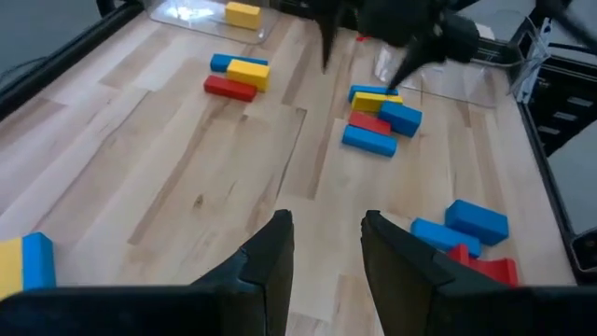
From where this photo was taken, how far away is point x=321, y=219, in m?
0.35 m
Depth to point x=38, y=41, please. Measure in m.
1.80 m
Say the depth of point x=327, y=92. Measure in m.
0.50 m
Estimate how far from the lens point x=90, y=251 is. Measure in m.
0.30 m
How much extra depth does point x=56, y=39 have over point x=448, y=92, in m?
1.30 m
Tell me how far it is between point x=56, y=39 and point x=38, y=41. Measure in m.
0.09 m
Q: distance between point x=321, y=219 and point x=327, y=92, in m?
0.23 m
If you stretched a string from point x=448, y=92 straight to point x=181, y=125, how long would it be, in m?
0.46 m
